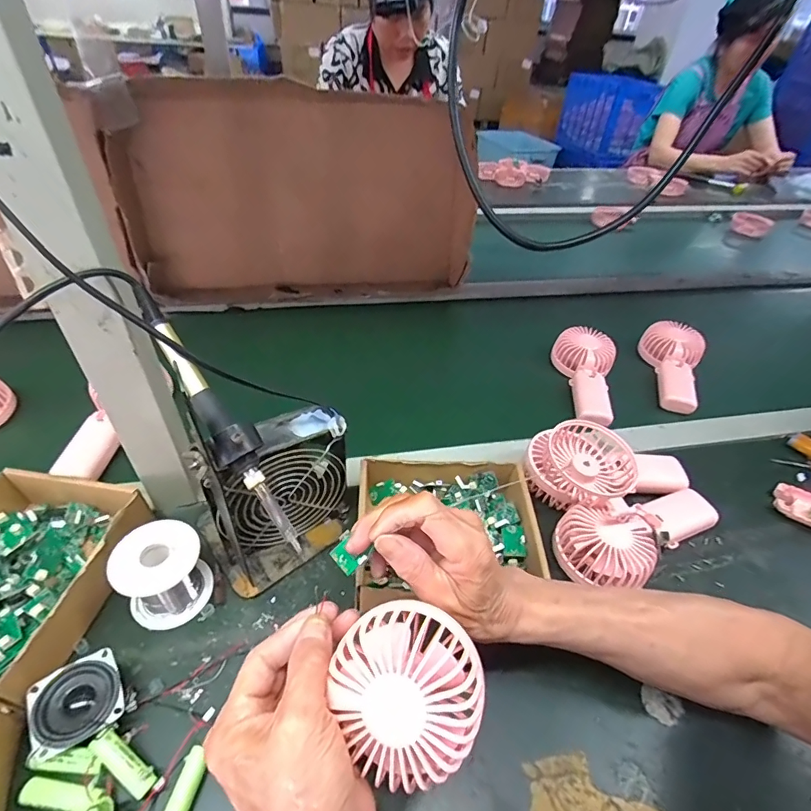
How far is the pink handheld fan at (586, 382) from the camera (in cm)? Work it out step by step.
Edges: (584, 326), (580, 419)
Physical size ≈ 13.5 cm
Size in the image = √((584 − 580)² + (419 − 326)²) = 93 px
Focal length ≈ 450 px
Distance = focal length × physical size ÷ size in the image = 450 × 13.5 ÷ 93 = 65.3 cm
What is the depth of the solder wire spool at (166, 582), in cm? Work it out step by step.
Edges: (134, 529), (194, 618)
Physical size ≈ 9.1 cm
Size in the image = √((194 − 134)² + (618 − 529)²) = 107 px
Distance = focal length × physical size ÷ size in the image = 450 × 9.1 ÷ 107 = 38.3 cm
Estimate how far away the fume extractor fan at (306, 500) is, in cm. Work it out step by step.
Edges: (267, 419), (267, 589)
Physical size ≈ 15.6 cm
Size in the image = 589 − 419 = 170 px
Distance = focal length × physical size ÷ size in the image = 450 × 15.6 ÷ 170 = 41.3 cm
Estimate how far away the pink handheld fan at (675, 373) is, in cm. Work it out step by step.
Edges: (671, 320), (671, 412)
Physical size ≈ 13.8 cm
Size in the image = 412 − 320 = 92 px
Distance = focal length × physical size ÷ size in the image = 450 × 13.8 ÷ 92 = 67.5 cm
